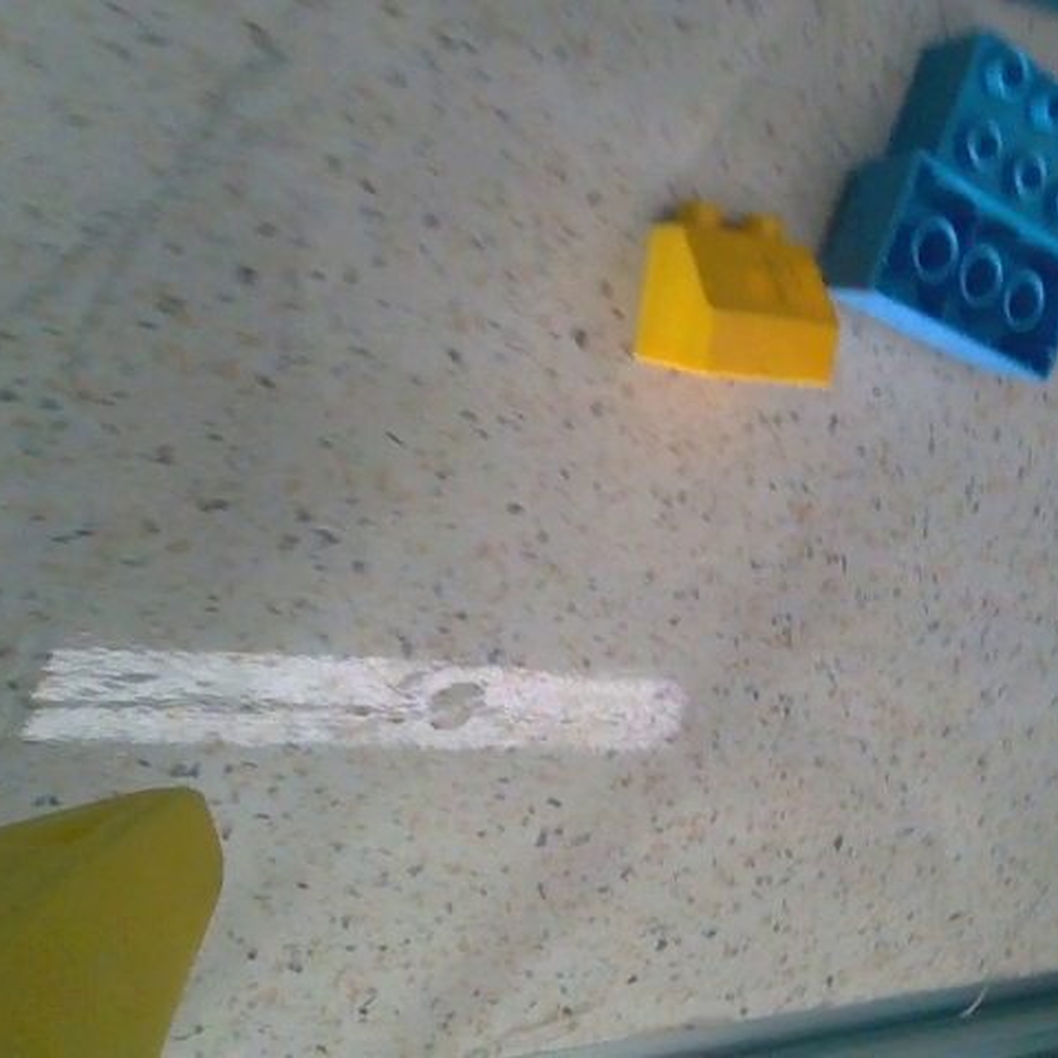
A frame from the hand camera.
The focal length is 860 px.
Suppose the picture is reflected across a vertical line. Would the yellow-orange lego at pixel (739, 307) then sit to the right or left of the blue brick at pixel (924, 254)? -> Right.
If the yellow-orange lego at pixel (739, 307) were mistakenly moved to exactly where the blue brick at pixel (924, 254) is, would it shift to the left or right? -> Right.
